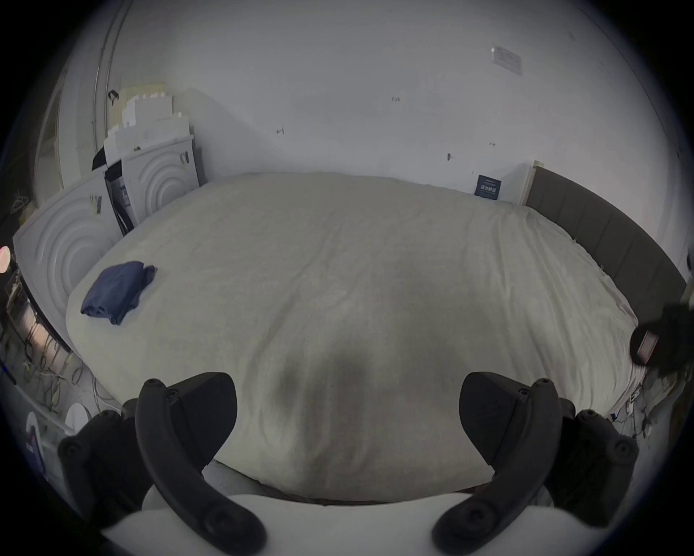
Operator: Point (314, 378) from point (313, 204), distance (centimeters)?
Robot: 52.4
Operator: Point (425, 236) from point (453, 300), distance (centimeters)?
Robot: 21.1
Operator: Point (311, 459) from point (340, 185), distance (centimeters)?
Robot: 86.0
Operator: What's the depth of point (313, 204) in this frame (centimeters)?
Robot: 60.6
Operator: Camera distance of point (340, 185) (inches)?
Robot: 31.5
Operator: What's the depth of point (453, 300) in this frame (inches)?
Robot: 12.5
